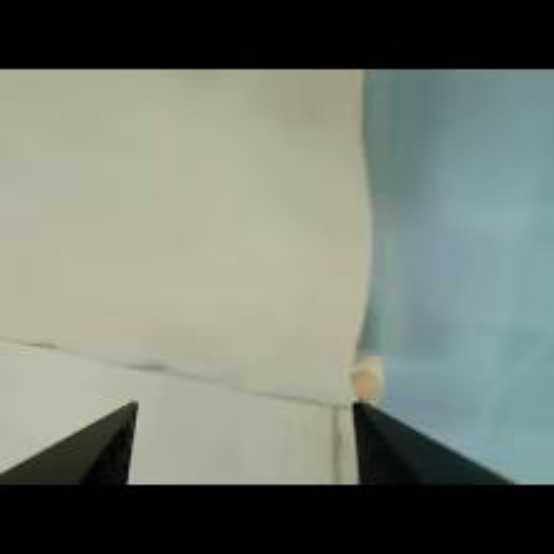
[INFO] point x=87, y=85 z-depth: 9.2 inches.
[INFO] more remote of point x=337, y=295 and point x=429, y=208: Point x=337, y=295.
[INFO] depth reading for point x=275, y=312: 9.6 inches.
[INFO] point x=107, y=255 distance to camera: 10.8 inches.
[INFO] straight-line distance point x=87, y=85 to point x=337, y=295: 5.3 inches.
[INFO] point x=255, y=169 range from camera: 8.6 inches.
